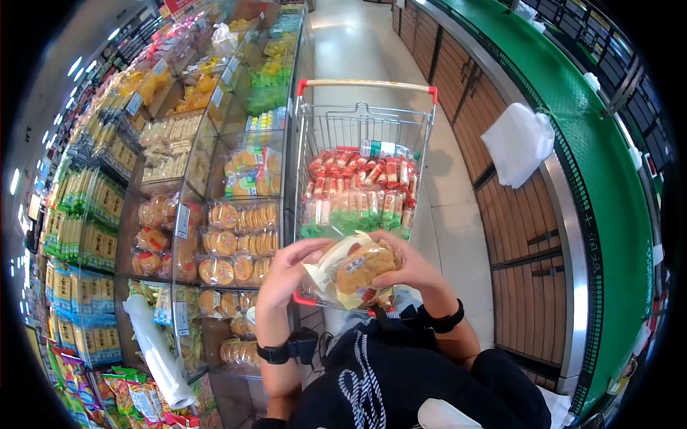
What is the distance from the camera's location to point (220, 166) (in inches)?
31.30

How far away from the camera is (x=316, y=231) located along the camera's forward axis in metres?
0.735

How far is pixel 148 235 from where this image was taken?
0.528m

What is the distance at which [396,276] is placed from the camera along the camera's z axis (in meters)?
0.275

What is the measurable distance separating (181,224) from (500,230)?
1601 millimetres

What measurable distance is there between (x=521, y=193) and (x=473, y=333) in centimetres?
101.2

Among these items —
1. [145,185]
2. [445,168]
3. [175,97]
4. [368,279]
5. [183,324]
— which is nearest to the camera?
[368,279]

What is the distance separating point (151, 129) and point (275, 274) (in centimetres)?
81.5

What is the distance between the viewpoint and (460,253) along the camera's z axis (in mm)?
1460

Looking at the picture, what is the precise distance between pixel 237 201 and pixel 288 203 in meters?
0.225

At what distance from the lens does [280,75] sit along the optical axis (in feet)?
3.448

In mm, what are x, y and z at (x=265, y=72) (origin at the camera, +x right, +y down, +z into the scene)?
(-479, -914, 1088)

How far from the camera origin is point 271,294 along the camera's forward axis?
0.906 ft

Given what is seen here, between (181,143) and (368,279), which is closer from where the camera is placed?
(368,279)

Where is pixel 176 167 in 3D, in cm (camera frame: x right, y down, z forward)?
(-55.1, -17.4, 56.3)

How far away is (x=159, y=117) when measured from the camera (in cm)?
64.4

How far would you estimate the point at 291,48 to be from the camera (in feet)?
3.797

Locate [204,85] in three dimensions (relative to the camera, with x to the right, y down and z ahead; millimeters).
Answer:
(-593, -577, 679)

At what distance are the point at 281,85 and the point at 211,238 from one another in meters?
0.884

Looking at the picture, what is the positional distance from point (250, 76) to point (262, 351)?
138.6 cm

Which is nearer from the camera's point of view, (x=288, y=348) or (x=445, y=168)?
(x=288, y=348)

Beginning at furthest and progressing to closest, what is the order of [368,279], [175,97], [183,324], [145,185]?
[175,97] > [145,185] > [183,324] > [368,279]

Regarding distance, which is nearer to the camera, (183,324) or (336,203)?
(183,324)
